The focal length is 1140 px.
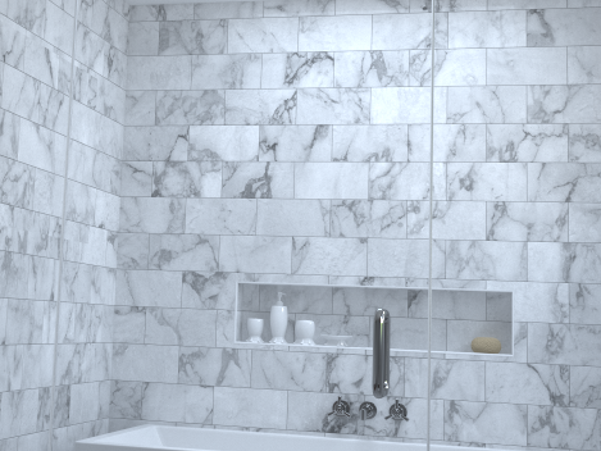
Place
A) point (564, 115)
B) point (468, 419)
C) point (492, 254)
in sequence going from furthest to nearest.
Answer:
point (564, 115)
point (492, 254)
point (468, 419)

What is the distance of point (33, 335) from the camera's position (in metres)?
6.04

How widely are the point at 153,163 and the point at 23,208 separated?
44.7 inches

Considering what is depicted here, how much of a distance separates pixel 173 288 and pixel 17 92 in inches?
58.6

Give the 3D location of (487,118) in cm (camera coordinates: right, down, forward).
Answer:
(115, -66, 712)

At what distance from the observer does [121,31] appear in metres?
7.61

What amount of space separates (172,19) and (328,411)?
296cm

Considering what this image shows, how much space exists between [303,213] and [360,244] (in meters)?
0.40

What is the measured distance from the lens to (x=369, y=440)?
6218 millimetres

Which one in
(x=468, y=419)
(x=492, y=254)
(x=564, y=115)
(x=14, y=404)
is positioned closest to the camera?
(x=14, y=404)

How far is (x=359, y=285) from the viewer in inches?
260

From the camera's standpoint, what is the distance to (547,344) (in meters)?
6.48

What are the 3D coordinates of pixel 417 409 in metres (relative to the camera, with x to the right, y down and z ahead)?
(0.62, 0.99, 6.30)

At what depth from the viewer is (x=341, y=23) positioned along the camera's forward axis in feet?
24.6

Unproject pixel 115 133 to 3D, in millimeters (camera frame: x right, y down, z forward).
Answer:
(-1191, -590, 7250)

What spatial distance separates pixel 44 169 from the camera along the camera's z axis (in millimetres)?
6522

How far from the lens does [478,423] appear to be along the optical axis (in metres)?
6.28

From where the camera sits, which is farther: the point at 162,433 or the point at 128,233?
the point at 128,233

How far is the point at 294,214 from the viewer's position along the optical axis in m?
6.86

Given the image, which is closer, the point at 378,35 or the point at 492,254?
the point at 492,254

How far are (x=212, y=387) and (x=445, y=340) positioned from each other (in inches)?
52.7

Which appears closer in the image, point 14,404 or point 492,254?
point 14,404

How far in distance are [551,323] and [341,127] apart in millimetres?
1719
